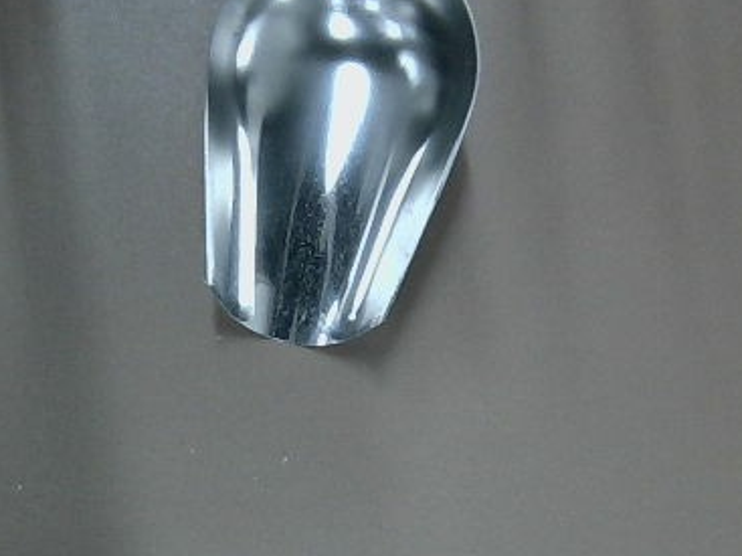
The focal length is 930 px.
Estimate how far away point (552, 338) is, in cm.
37.3
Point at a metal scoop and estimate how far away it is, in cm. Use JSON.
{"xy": [342, 47], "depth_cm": 34.1}
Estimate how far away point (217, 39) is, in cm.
33.3
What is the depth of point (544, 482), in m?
0.37
